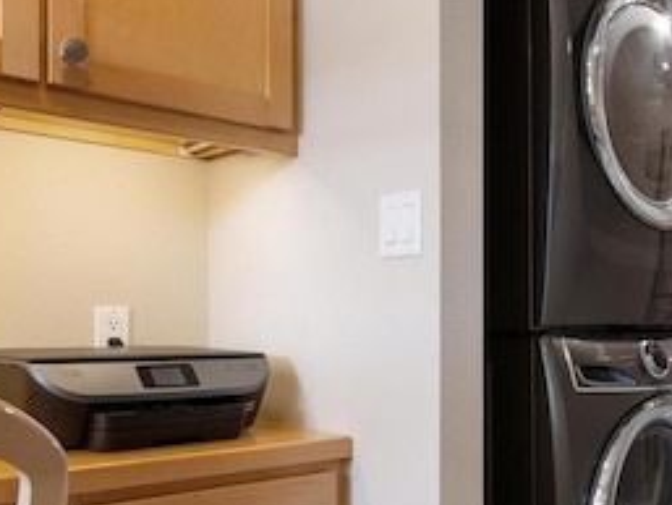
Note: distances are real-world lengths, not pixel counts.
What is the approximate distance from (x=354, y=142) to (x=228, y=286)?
556 mm

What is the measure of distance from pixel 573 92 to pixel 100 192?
41.0 inches

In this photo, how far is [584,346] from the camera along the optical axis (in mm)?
1672

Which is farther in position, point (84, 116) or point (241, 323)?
point (241, 323)

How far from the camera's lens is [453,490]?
1400mm

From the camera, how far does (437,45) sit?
1.44m

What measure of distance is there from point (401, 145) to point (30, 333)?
0.89 m

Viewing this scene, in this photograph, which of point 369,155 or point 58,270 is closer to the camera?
point 369,155

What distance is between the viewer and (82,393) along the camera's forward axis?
1.42 m

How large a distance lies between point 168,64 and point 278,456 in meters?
0.75

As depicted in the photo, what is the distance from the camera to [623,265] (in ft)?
5.70

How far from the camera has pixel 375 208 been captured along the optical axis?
1.55m

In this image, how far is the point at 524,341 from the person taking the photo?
1.65 metres

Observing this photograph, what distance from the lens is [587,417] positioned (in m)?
1.62

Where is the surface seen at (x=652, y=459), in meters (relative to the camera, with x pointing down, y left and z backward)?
(0.49, -0.74, -1.84)

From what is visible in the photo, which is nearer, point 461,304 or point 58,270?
point 461,304

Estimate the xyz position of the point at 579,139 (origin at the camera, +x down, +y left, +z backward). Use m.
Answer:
(-0.23, -0.50, -1.68)

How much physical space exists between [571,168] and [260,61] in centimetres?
66

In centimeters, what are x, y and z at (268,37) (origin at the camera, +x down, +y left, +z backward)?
(-42, 12, -177)

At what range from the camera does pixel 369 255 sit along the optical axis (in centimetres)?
156

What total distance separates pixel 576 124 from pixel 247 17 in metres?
0.68
